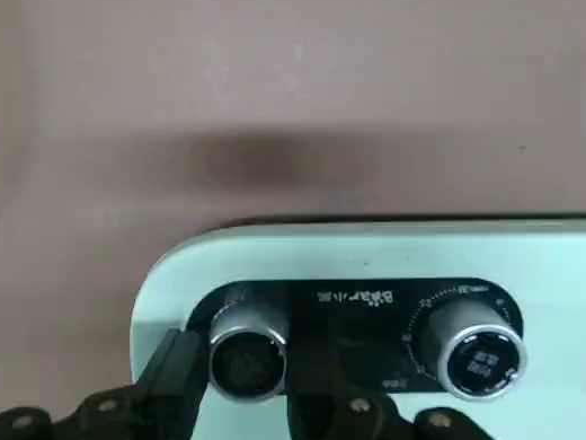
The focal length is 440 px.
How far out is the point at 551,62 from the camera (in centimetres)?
20.7

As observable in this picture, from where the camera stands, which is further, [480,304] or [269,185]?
[269,185]

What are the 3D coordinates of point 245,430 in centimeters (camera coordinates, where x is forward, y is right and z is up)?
(18.3, -2.0, -8.8)

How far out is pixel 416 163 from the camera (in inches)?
8.48

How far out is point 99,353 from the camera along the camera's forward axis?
0.756 ft

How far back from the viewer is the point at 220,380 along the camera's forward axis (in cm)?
15.7

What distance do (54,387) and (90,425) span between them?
0.170 meters

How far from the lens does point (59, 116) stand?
0.667 feet

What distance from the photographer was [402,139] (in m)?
0.213

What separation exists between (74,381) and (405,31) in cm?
24.7

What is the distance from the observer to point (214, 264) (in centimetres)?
16.6

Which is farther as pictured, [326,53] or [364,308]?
[326,53]

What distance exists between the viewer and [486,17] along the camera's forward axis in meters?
0.202

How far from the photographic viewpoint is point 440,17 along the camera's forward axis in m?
0.201

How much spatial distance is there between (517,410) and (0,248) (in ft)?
0.833

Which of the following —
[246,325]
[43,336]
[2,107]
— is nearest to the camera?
[246,325]

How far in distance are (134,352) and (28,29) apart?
154 millimetres

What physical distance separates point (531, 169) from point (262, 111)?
5.35 inches

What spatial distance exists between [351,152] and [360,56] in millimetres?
45

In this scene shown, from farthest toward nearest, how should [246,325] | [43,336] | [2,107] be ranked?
[43,336] > [2,107] > [246,325]

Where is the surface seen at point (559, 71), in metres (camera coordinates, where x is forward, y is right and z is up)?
(0.209, 0.126, 0.070)

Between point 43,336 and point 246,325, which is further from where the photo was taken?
point 43,336

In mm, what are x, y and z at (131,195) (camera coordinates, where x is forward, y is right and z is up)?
(213, -80, 12)
